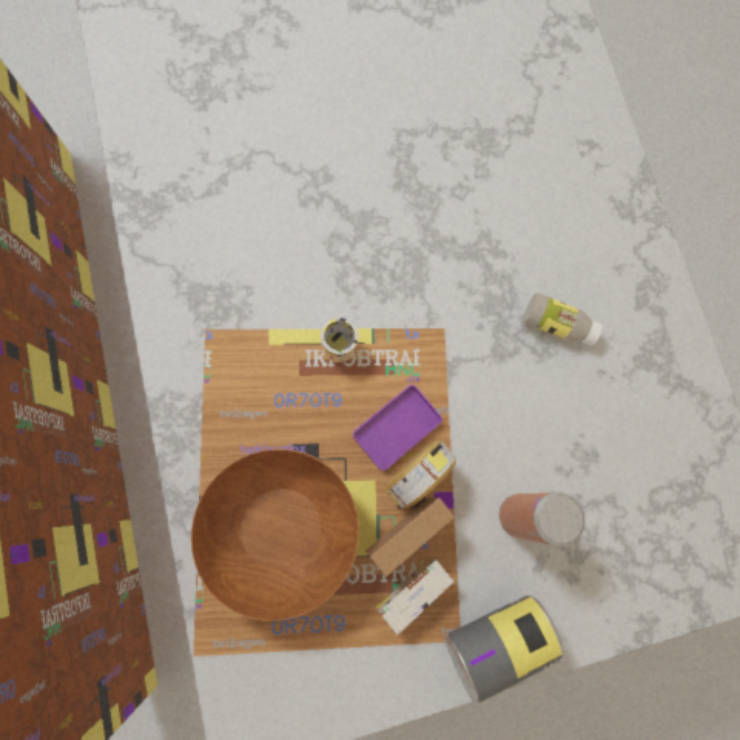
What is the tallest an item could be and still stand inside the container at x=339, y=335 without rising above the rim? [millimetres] 45 millimeters.
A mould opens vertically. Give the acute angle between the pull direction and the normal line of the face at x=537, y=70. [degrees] 0°.
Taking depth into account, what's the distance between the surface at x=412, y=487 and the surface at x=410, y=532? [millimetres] 47 millimeters.
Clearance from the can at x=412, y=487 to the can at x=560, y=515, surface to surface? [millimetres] 80 millimeters.
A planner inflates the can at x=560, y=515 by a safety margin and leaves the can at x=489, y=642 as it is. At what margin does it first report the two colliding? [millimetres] 59 millimeters.
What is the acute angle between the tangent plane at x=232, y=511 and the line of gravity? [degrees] 52°.
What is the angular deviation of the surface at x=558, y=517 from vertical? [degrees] 90°.
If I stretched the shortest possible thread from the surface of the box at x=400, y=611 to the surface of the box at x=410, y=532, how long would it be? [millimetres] 27 millimeters.
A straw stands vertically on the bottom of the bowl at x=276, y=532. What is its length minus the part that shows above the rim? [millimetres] 69 millimeters.
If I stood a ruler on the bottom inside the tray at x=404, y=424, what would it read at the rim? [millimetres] 11 millimeters.
